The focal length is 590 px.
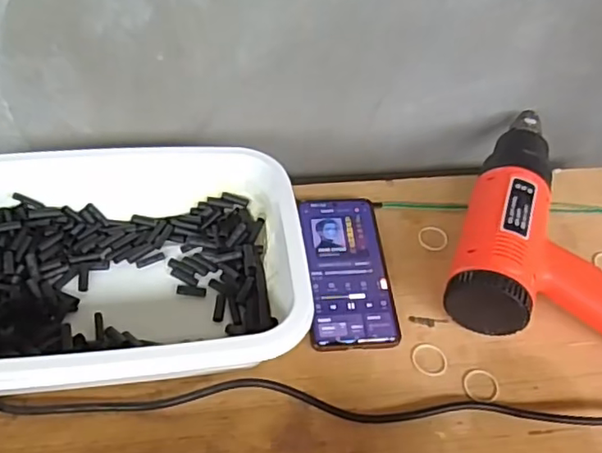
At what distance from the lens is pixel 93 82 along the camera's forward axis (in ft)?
1.887

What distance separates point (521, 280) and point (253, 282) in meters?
0.219

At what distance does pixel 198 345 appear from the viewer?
0.445 m

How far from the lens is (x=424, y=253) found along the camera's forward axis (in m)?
0.573

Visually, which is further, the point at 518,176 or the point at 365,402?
the point at 518,176

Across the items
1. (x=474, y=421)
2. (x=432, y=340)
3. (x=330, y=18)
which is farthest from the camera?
(x=330, y=18)

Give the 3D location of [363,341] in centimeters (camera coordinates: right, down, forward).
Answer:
(5.3, 9.7, 49.9)

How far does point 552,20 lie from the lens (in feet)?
1.971

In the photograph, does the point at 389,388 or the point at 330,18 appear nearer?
the point at 389,388

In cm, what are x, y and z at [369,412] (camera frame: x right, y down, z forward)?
(5.4, 14.6, 46.6)

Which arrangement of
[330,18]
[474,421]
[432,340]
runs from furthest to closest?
[330,18] → [432,340] → [474,421]

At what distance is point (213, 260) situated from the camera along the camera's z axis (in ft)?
1.727

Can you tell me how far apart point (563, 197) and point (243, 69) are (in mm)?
365

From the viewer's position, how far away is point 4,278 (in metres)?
0.487

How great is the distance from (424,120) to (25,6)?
0.417 meters

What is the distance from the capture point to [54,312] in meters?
0.482

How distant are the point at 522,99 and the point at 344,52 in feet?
0.734

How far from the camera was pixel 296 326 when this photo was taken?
1.390ft

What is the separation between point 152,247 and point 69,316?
9.3cm

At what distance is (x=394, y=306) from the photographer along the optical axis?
0.524m

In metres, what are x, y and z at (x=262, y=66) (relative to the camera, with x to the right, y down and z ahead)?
(-0.037, -0.157, 0.583)

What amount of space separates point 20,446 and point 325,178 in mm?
406
